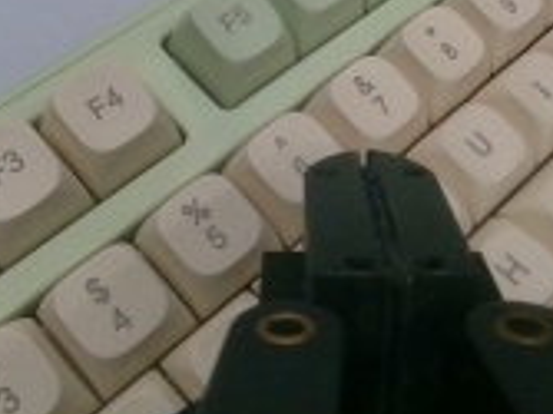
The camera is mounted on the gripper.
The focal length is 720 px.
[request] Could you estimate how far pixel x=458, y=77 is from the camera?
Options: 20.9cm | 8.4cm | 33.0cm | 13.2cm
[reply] 13.2cm
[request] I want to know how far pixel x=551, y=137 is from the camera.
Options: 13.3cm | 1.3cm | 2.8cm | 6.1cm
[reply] 13.3cm
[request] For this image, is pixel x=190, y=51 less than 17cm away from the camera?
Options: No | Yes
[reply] Yes
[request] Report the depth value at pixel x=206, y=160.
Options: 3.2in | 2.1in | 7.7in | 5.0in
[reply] 5.0in
